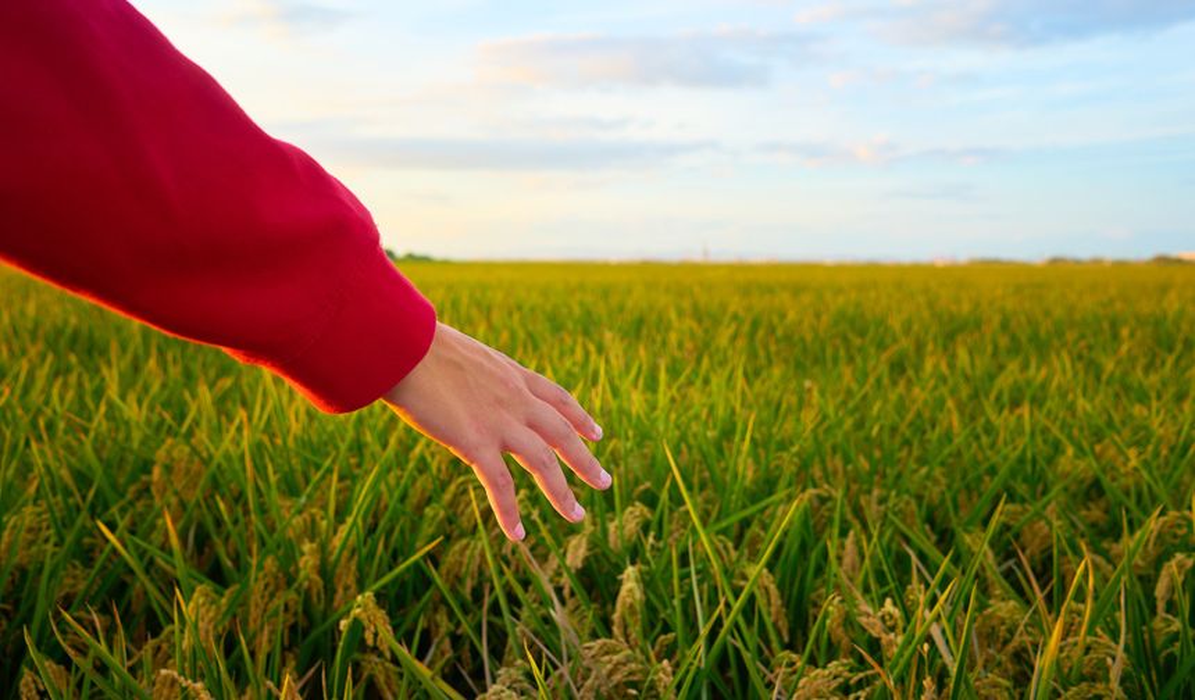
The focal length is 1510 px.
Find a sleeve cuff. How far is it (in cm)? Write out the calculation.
Pixel: (361, 340)
Opposite edges: (303, 395), (417, 290)
Apparent size = √((417 − 303)² + (395 − 290)²) = 155 px
Actual size ≈ 10.8 cm
Depth = focal length × actual size / apparent size = 1510 × 10.8 / 155 = 105.2 cm
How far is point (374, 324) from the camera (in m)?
1.050
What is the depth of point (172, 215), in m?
0.974
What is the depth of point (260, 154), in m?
1.005
